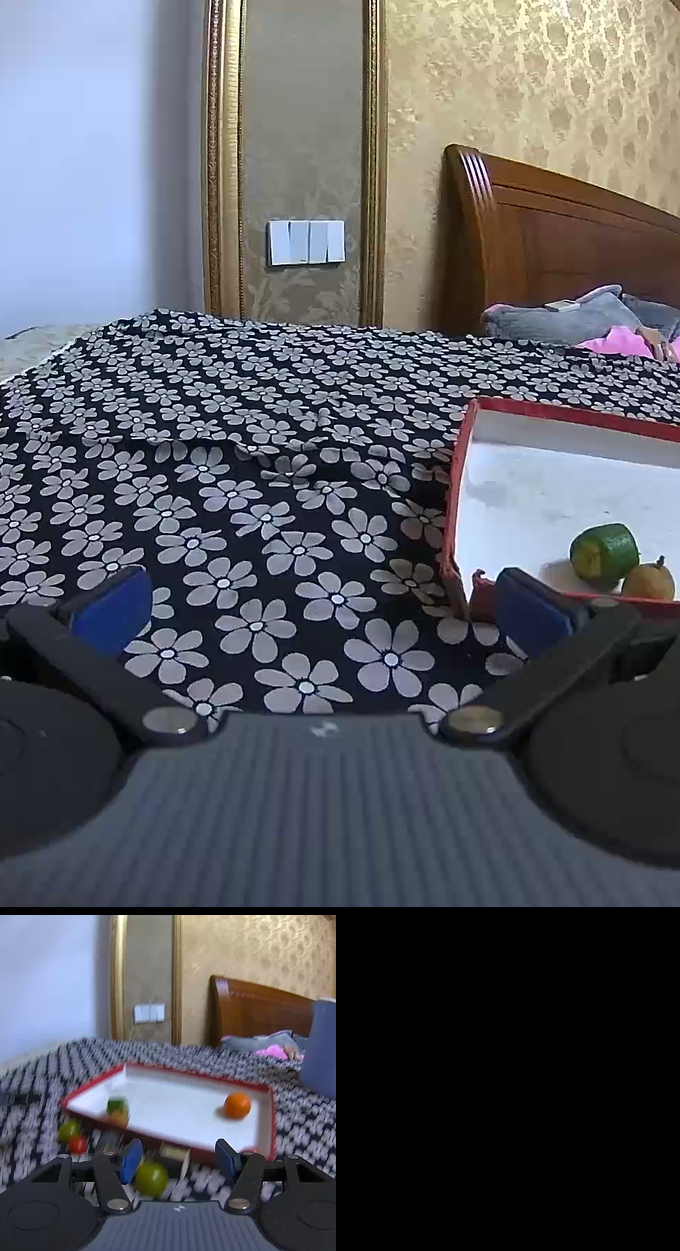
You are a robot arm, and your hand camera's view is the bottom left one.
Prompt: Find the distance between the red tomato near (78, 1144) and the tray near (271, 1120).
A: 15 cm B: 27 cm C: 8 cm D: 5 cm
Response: B

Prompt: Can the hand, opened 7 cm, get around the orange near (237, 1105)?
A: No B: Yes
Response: B

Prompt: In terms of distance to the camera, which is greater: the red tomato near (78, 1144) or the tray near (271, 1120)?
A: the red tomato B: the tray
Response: B

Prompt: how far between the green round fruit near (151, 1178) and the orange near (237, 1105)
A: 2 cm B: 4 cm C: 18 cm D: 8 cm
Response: C

